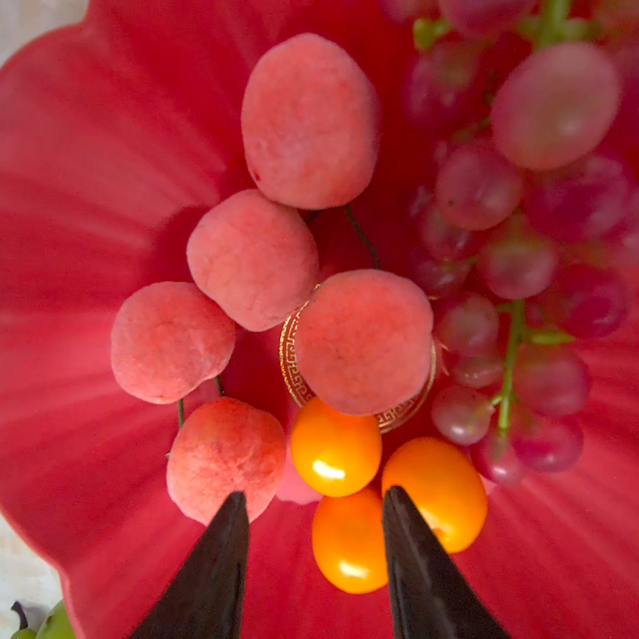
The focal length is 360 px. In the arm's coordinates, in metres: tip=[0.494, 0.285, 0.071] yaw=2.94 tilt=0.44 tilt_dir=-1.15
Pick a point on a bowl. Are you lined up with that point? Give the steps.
Bowl: at (83, 221)
Where the gripper would land: (332, 463)
Gap right in the image ~ -0.083 m
Gap up in the image ~ 0.073 m
Image right, in the arm's axes = (cos(yaw), sin(yaw)) = (cos(2.94), sin(2.94)) = (-0.980, 0.200)
Image up, in the arm's axes = (-sin(yaw), cos(yaw)) = (-0.200, -0.980)
Move = gap right * image right + gap up * image up = -0.083 * (-0.980, 0.200) + 0.073 * (-0.200, -0.980) = (0.067, -0.088) m
Goal = tip + move = (0.494, 0.285) + (0.067, -0.088) = (0.561, 0.197) m
Distance to move = sqrt(0.067**2 + (-0.088)**2) = 0.111 m
Lined up (within 0.02 m)? 0.111 >= 0.02, so no
